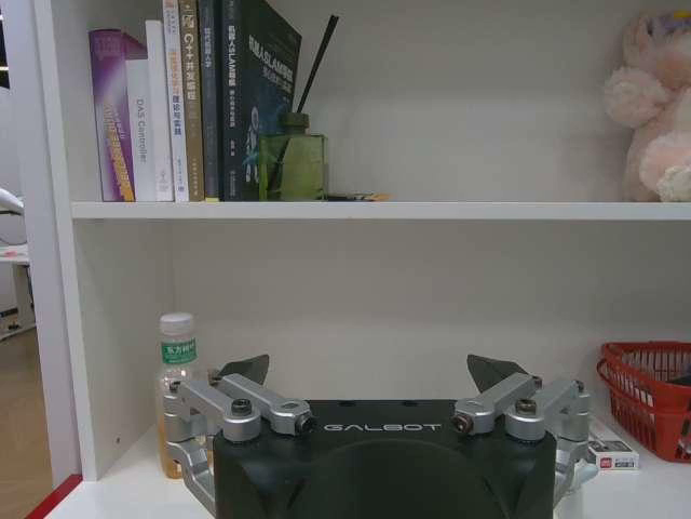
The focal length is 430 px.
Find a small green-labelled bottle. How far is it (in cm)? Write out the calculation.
Position in the image: (294, 164)
Edges: (259, 156), (326, 156)
Apparent size = 326 - 259 = 67 px
Actual size ≈ 9.1 cm
Depth = focal length × actual size / apparent size = 430 × 9.1 / 67 = 58.4 cm
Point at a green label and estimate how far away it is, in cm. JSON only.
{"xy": [174, 351], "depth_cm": 52.7}
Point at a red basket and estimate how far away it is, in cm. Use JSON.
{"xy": [651, 408], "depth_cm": 57.2}
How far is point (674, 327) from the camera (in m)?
0.709
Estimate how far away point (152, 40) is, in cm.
49.9
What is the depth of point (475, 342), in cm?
72.9
